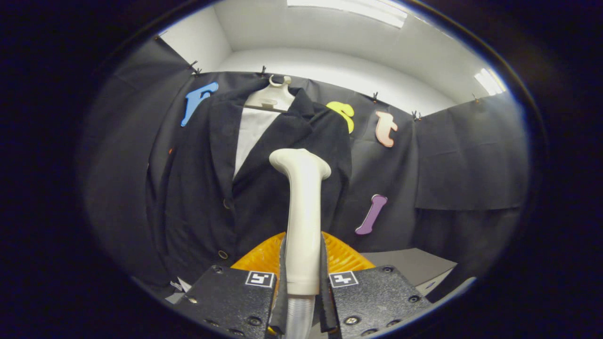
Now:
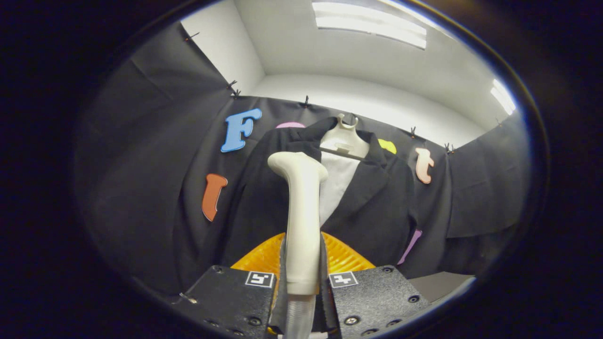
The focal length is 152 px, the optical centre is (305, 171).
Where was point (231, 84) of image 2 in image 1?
[192, 64]
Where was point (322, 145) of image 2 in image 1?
[247, 103]
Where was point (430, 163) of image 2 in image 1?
[393, 127]
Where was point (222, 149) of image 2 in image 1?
[182, 124]
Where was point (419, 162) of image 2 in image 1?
[380, 125]
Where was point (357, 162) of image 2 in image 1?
[277, 114]
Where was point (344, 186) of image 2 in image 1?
[259, 136]
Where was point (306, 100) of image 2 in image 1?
[263, 70]
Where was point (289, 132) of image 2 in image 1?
[220, 96]
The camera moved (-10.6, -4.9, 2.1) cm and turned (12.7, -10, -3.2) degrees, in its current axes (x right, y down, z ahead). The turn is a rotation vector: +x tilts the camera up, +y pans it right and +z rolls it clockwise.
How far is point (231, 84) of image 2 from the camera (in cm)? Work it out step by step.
In image 1: (192, 64)
Lens distortion: too large to triangulate
Estimated depth ~ 78.3 cm
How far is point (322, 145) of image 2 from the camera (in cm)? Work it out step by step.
In image 1: (247, 103)
Lens distortion: too large to triangulate
Estimated depth ~ 32.9 cm
